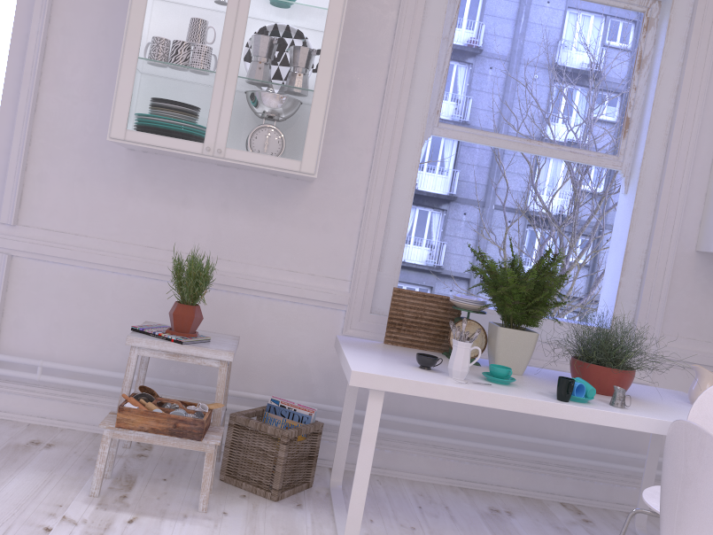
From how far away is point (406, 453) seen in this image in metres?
3.58

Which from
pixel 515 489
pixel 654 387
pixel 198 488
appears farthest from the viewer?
pixel 515 489

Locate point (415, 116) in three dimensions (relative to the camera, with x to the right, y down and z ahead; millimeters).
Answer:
(267, -681, 3532)

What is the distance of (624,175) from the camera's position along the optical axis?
3.74 m

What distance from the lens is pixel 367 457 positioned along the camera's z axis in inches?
102

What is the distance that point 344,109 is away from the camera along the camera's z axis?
11.4 ft

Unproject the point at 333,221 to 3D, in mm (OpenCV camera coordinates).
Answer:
(-103, -203, 3495)

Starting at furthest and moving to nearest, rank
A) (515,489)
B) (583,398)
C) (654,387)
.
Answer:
(515,489) > (654,387) > (583,398)

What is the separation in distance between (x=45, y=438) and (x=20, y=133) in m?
1.29

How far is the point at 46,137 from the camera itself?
3.35 metres

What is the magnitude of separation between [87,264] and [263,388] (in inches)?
37.2

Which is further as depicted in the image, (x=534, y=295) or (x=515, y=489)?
(x=515, y=489)

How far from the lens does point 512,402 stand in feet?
8.44

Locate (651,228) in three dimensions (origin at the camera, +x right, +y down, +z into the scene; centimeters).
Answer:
(137, -18, 367)

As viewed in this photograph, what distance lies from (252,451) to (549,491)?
1.45 metres

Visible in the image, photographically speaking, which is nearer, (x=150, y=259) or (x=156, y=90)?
(x=156, y=90)

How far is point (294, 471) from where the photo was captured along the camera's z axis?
10.1 feet

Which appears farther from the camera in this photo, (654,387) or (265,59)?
(654,387)

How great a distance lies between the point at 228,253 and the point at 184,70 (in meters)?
0.84

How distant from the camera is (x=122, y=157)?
339 centimetres

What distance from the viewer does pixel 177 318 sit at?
2.94m

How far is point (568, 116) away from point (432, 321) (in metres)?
1.25

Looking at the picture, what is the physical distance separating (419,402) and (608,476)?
96cm
